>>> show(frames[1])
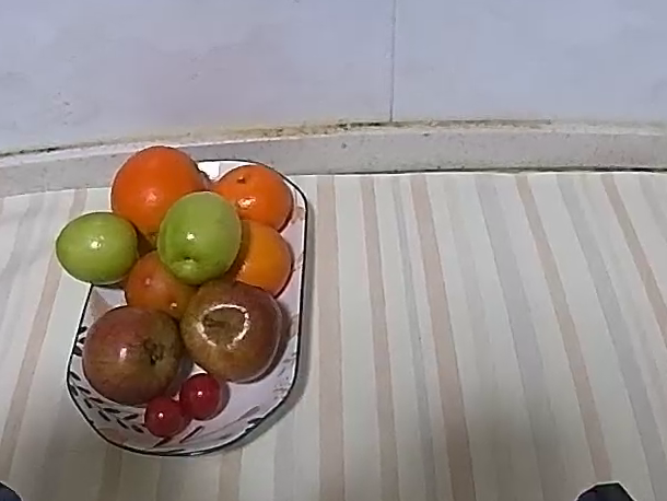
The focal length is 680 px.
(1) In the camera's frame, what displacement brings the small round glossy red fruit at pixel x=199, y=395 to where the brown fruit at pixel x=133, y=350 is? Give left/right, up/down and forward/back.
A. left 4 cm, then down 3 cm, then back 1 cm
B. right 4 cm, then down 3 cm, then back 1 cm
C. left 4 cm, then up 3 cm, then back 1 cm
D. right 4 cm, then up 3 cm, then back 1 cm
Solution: C
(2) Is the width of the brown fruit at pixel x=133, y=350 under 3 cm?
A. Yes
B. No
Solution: B
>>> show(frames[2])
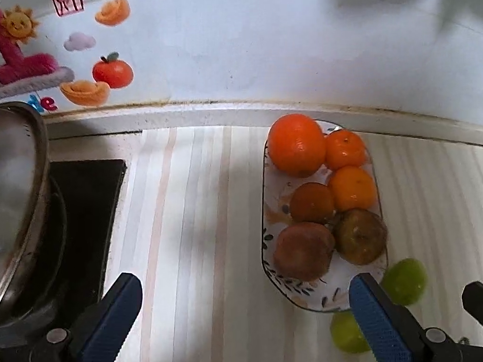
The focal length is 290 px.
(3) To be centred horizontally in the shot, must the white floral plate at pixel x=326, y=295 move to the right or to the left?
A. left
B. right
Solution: A
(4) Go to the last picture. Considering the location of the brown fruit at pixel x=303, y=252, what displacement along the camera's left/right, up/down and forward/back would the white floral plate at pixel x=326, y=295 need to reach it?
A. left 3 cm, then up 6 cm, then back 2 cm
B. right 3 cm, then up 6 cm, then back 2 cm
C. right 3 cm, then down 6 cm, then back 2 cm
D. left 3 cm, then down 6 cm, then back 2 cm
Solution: A
